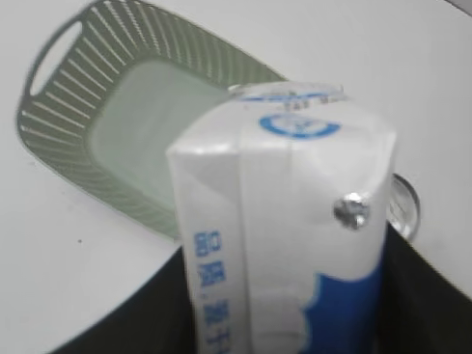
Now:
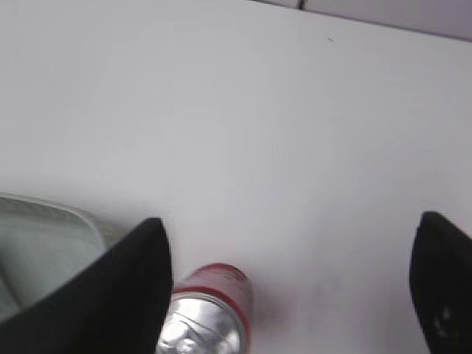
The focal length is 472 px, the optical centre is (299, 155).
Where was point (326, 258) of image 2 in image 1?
[448, 225]
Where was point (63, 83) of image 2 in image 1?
[306, 16]
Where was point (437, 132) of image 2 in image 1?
out of view
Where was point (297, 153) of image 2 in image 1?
[456, 137]
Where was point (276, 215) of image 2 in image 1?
[421, 176]
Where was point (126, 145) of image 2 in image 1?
[332, 77]
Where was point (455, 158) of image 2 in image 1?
out of view
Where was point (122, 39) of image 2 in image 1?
[359, 1]
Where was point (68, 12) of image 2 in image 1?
out of view
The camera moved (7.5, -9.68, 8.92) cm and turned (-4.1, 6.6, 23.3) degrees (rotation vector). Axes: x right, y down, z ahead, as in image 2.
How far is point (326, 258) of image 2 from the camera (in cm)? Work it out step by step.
Match in image 1: (448, 225)
Lens distortion: small
Without the rotation = (448, 225) rotated by (4.1, -6.6, -23.3) degrees = (399, 138)
Parallax in y = 138 − 258 = -120 px
Pixels from centre = 138 − 155 = -17 px
Depth = (focal length × move down − pixels from centre × move ahead) / parallax = (472 × (-9.68) − (-17) × 8.92) / (-120) = (-4568.96 − (-151.64)) / (-120) = -4417.32 / (-120) = 36.8 cm
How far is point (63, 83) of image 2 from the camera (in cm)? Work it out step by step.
Match in image 1: (306, 16)
Lens distortion: small
Without the rotation = (306, 16) rotated by (4.1, -6.6, -23.3) degrees = (188, -2)
Parallax in x = 188 − 63 = 125 px
Pixels from centre = 188 − 299 = -111 px
Depth = (focal length × move right − pixels from centre × move ahead) / parallax = (472 × 7.5 − (-111) × 8.92) / 125 = (3540 − (-990.12)) / 125 = 4530.12 / 125 = 36.2 cm
